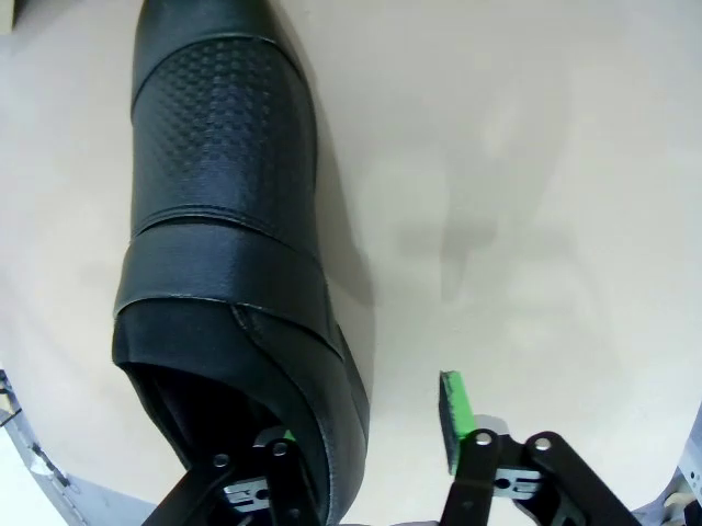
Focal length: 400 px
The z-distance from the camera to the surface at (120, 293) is 11 cm.
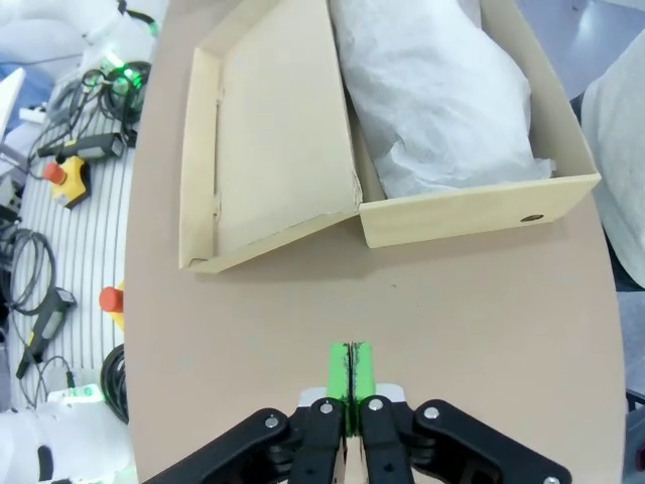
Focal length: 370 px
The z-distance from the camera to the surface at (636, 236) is 35 cm.
